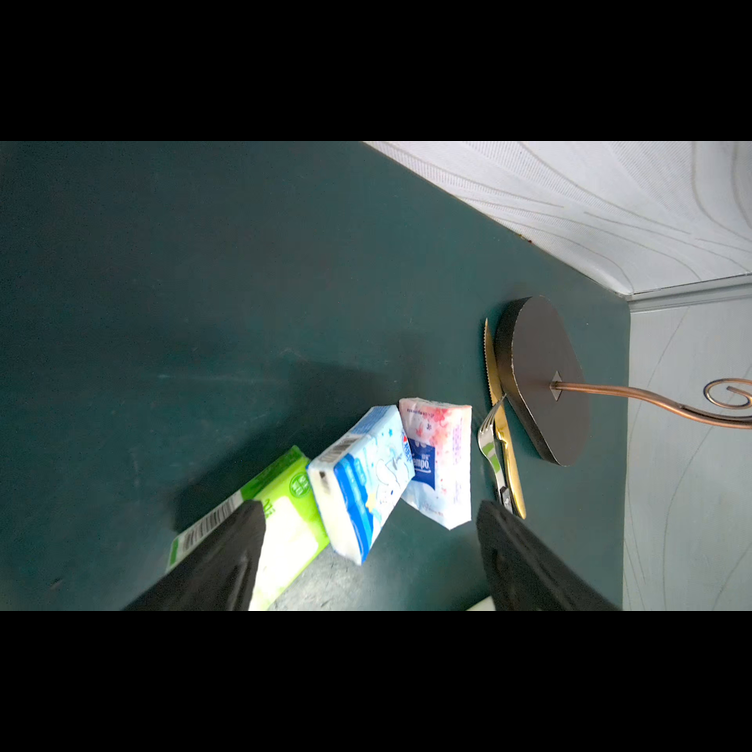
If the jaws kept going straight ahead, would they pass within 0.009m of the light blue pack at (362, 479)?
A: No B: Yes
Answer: A: No
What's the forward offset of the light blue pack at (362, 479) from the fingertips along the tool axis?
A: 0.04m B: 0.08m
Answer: A: 0.04m
